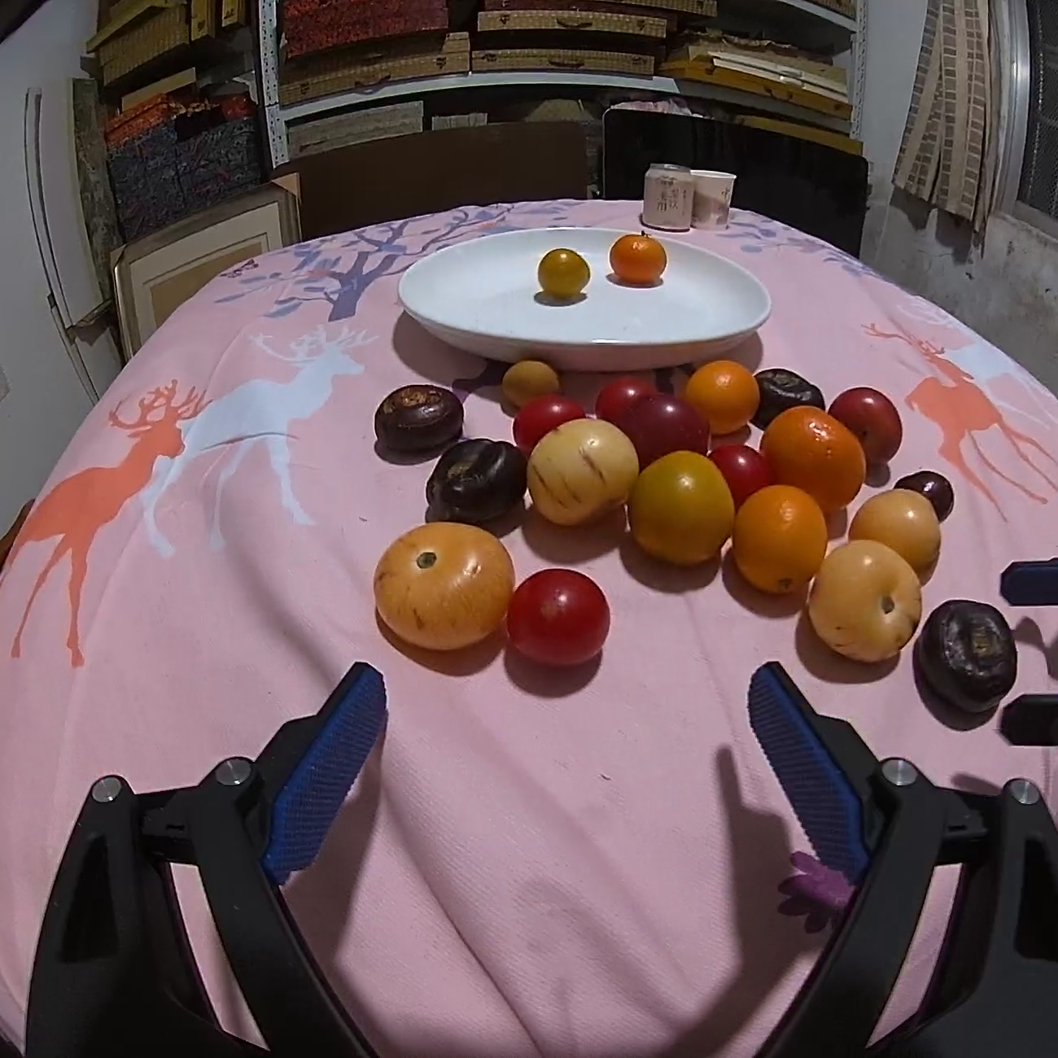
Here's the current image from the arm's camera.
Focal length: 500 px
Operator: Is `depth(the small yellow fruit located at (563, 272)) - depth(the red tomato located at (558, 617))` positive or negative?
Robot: positive
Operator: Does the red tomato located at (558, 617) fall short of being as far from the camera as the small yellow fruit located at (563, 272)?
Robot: yes
